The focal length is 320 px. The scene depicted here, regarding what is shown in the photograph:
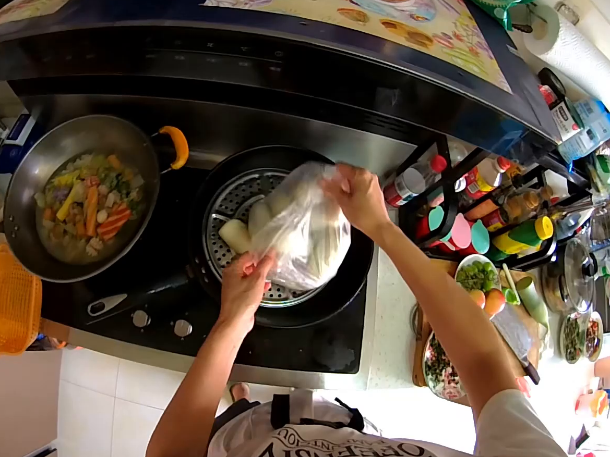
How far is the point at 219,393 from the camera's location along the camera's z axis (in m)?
0.359

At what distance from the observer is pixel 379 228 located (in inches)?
16.52

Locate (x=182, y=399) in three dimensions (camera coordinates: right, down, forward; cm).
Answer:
(-14.5, 21.2, 33.1)

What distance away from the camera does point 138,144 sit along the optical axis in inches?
21.51

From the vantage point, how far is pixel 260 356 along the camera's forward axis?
625mm

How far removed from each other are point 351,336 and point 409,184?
1.190ft

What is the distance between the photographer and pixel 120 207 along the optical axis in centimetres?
54.8

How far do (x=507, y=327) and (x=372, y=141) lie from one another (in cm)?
66.2

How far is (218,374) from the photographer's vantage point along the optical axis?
364 millimetres

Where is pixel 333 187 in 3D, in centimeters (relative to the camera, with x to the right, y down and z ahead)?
(4.2, -6.0, 46.8)

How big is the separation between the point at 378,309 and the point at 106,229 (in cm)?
61.2

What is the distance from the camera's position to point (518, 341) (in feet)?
2.435

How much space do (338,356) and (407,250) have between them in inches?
14.35

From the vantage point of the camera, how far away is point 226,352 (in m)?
0.372

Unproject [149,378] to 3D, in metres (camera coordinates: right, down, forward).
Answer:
(-0.699, 0.700, 1.234)

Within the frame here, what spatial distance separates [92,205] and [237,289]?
361 millimetres

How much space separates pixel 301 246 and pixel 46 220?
20.45 inches

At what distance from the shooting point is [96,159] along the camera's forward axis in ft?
1.870
